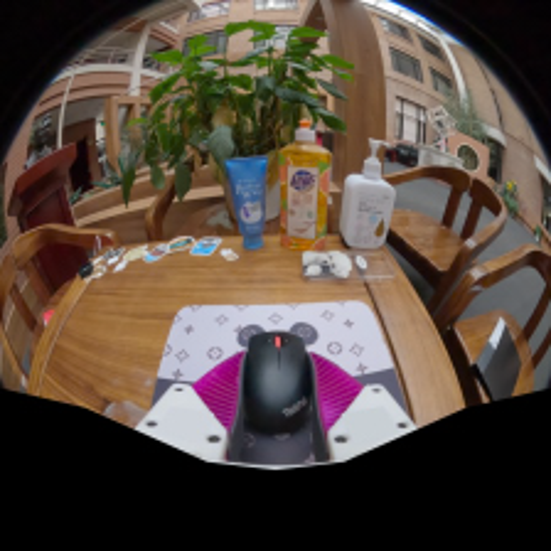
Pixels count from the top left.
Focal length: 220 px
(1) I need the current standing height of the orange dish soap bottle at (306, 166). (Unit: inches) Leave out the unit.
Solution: 7.6
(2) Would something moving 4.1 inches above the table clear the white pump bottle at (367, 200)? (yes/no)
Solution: No.
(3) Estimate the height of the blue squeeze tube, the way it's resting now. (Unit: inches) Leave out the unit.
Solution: 6.0
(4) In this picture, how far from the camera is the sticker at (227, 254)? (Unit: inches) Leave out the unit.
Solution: 14.8
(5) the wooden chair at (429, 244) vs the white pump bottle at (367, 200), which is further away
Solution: wooden chair
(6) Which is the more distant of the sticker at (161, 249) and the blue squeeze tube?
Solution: sticker
